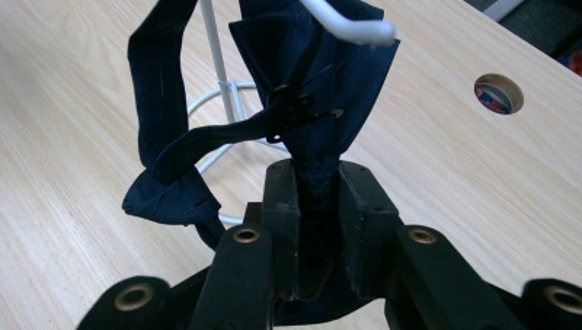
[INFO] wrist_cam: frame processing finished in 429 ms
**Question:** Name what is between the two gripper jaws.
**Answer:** dark blue fabric

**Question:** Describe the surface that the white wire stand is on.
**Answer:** It is a light wood-grain tabletop.

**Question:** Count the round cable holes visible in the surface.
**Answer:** There is one round cable hole.

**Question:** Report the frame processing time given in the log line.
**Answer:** The frame processing time was 429 ms.

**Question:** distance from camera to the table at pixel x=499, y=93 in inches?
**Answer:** 12.9 in.

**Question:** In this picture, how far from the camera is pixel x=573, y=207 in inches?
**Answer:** 10.8 in.

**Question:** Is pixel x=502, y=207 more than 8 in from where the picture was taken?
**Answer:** Yes.

